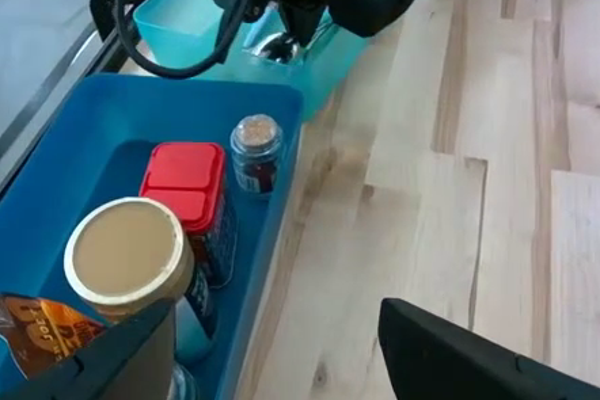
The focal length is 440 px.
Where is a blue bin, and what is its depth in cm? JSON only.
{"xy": [59, 195], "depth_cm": 34.8}
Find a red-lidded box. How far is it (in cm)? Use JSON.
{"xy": [182, 181], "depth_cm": 26.2}
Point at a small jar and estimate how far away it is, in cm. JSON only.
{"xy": [257, 137], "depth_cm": 30.5}
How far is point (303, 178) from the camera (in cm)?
35.7
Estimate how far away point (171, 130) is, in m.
0.38
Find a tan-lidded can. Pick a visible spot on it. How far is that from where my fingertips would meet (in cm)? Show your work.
Where the fingertips would meet: at (280, 316), depth ≈ 11.0 cm
Tan-lidded can: at (124, 248), depth ≈ 21.3 cm
Forward = object depth - fingertip depth = 21.3 - 11.0 = 10.3 cm
Right of the fingertips ≈ -6.6 cm
Down from the fingertips ≈ -1.4 cm
Distance = sqrt(forward^2 + right^2 + down^2) = sqrt(10.3^2 + (-6.6)^2 + (-1.4)^2) = 12.3 cm
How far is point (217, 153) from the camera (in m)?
0.27
